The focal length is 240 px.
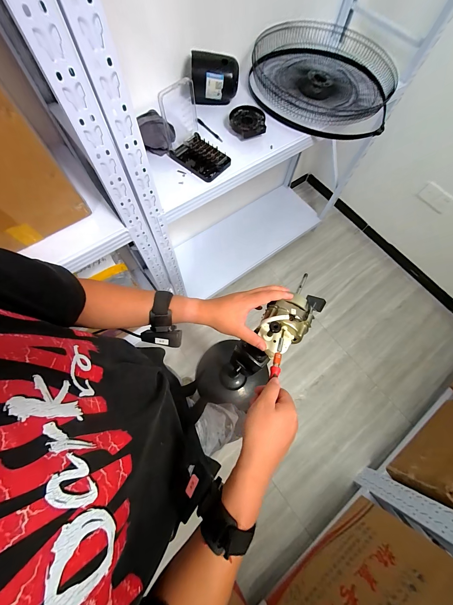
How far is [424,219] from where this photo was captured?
5.101 feet

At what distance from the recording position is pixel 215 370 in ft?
4.926

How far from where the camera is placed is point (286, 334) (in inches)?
16.62

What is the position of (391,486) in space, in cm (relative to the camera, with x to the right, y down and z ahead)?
(72.4, 80.5, 103.5)

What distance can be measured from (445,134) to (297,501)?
2055 mm

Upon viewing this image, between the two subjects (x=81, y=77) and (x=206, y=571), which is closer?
(x=206, y=571)

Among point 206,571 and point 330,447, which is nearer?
point 206,571

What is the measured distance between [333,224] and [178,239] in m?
1.213

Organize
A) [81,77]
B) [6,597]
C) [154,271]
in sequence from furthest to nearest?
1. [154,271]
2. [81,77]
3. [6,597]

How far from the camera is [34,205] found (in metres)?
0.515

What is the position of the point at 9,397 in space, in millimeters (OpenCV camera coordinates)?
(-172, 75, 187)

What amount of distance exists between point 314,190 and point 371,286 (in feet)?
2.982

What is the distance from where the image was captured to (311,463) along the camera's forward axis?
1.253 m

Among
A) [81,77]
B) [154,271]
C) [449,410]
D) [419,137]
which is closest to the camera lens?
[81,77]

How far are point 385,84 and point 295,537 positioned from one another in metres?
2.038

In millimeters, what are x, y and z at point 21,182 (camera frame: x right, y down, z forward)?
(-409, -239, 471)

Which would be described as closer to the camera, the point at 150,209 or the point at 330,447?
the point at 150,209

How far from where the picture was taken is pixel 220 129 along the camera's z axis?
811 mm

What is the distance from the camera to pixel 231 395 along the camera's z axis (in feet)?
4.486

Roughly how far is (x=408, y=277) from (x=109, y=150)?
1.999m

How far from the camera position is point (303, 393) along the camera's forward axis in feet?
4.490

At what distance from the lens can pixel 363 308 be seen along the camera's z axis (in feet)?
5.206

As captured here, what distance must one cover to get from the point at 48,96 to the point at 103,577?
0.962 meters
